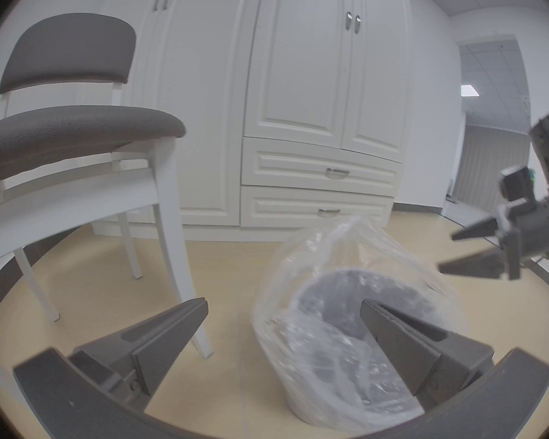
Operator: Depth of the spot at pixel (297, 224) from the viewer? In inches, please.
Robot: Roughly 30 inches.
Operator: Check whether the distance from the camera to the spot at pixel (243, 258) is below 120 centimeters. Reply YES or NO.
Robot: YES
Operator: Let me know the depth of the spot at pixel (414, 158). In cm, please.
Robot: The camera is 127 centimeters from the spot at pixel (414, 158).
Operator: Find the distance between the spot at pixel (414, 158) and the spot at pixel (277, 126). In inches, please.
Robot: Just about 60 inches.
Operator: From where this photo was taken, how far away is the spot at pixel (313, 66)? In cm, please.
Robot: Estimated at 50 centimeters.
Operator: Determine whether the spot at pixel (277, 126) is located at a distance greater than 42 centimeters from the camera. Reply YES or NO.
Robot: YES
